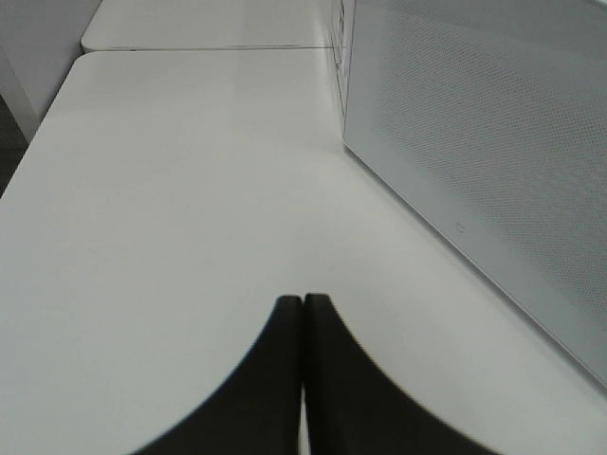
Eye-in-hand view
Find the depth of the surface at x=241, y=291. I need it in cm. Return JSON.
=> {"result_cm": 41.4}
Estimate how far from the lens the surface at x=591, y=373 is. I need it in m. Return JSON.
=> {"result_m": 0.360}
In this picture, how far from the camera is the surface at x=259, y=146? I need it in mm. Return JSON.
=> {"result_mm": 549}
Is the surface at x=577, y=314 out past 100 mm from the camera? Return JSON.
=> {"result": true}
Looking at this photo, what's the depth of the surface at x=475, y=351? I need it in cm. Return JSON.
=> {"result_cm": 37.7}
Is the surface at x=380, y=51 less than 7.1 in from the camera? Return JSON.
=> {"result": false}
